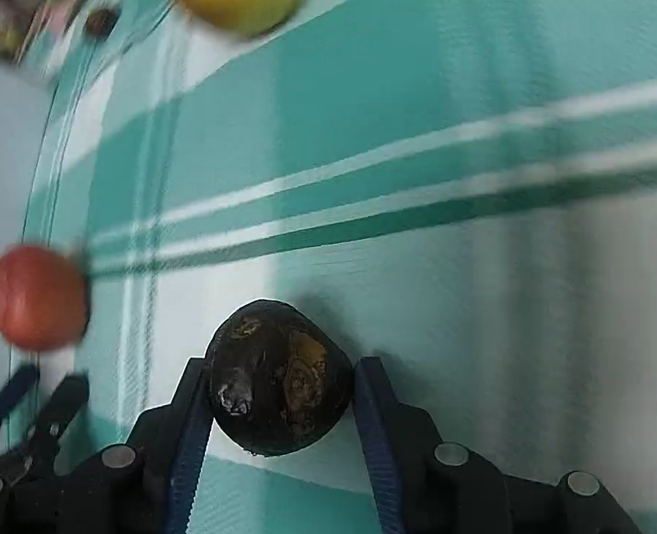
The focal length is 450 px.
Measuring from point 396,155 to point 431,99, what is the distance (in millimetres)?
21

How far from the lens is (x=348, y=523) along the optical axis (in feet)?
0.384

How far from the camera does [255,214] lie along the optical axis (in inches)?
6.44

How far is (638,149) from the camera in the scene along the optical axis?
8.9 centimetres

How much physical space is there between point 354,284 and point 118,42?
0.993 feet

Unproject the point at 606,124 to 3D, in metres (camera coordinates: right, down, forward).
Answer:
(0.072, -0.035, 0.095)

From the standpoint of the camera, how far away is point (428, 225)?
0.122m

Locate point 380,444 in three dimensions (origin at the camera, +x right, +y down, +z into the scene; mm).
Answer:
(11, 36, 86)

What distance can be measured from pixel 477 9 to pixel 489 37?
0.013m

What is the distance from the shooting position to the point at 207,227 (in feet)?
0.588

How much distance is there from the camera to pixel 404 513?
67mm

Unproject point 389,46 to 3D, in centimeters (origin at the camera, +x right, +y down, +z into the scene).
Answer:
(2.2, -7.5, 14.0)

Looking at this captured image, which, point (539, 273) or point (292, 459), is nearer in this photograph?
point (539, 273)

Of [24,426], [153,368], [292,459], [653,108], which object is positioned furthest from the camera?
[24,426]

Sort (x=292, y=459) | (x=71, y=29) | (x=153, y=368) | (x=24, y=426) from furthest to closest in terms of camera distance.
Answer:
1. (x=71, y=29)
2. (x=24, y=426)
3. (x=153, y=368)
4. (x=292, y=459)

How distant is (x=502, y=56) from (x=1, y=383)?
461 millimetres

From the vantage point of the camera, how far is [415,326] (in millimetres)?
119

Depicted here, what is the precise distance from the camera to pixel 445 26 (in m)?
0.128

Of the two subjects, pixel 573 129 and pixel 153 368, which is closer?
pixel 573 129

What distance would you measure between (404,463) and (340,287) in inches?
2.61

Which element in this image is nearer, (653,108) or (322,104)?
(653,108)

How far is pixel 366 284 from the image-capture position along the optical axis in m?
0.130

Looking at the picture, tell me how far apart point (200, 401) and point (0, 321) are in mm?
180
